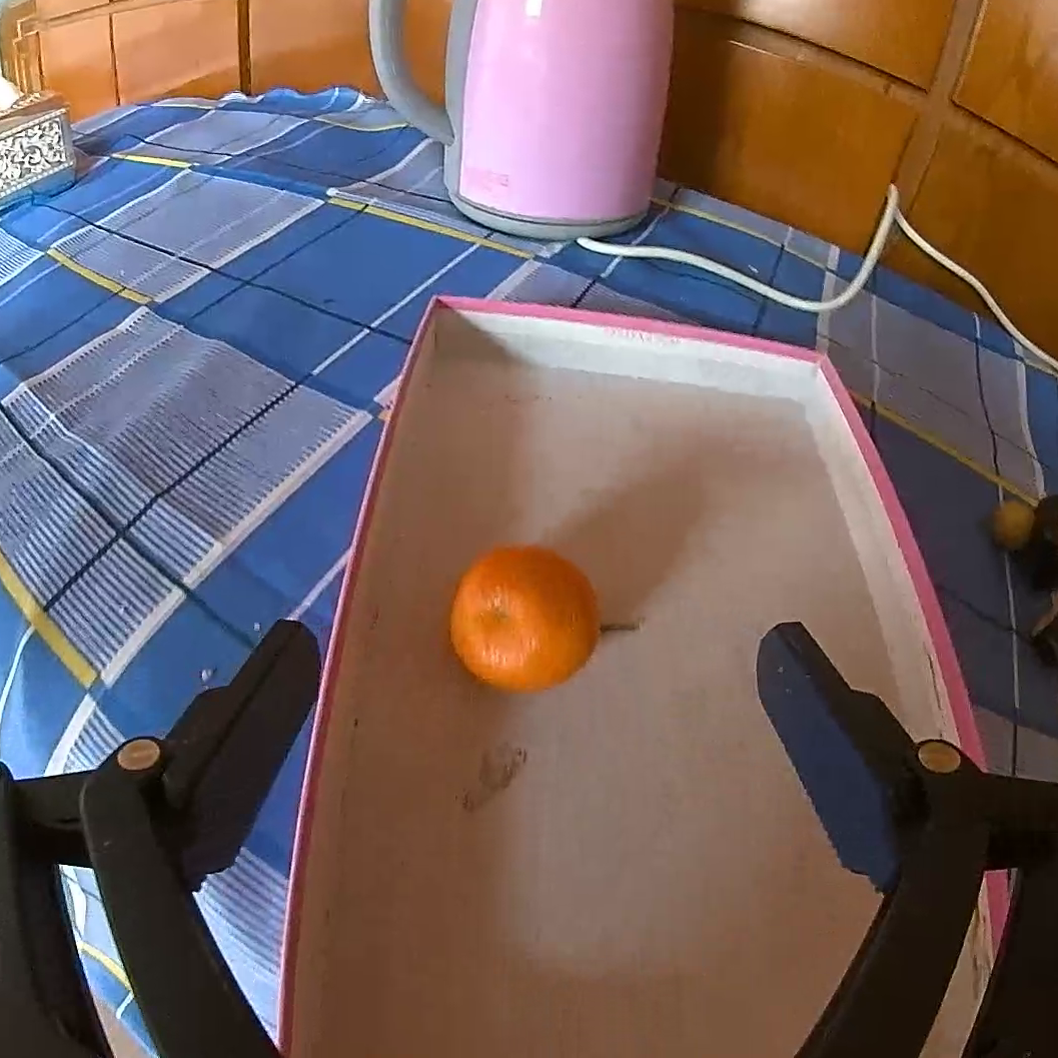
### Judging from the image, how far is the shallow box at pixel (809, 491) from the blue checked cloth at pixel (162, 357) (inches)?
12.2

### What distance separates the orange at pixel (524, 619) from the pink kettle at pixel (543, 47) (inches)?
12.1

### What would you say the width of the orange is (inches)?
1.6

